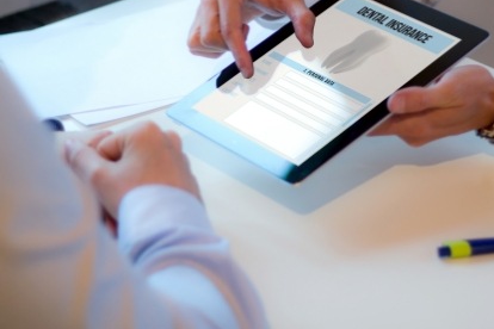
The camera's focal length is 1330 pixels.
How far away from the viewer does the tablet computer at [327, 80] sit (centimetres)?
119 centimetres.
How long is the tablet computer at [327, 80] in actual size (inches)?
10 inches.
